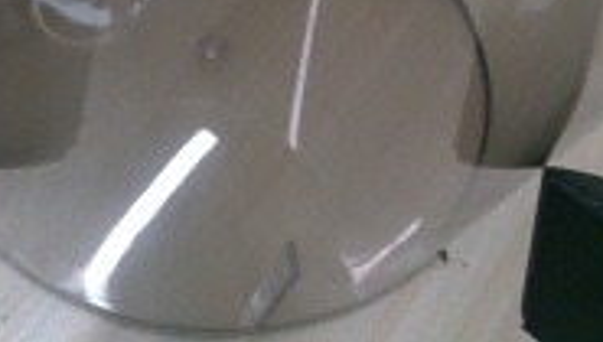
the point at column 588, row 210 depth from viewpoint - 91 millimetres
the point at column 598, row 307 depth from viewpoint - 90 millimetres
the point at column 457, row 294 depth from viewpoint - 161 millimetres
